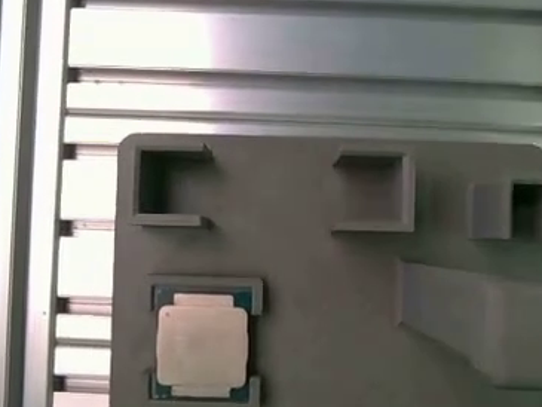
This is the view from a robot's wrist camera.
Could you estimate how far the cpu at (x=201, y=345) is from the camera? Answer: 279 millimetres
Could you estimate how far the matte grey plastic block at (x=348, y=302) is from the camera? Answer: 296 millimetres
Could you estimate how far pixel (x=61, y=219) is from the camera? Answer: 305 millimetres
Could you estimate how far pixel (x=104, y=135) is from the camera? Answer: 306 millimetres
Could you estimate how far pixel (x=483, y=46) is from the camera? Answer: 312 millimetres
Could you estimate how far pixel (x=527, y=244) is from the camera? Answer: 300 millimetres
